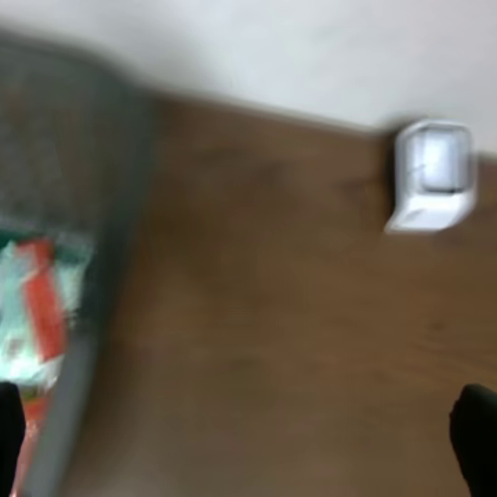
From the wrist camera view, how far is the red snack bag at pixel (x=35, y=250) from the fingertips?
~41.6 centimeters
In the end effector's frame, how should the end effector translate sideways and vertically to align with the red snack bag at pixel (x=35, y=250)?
20.3 centimeters to the left; 13.1 centimeters down
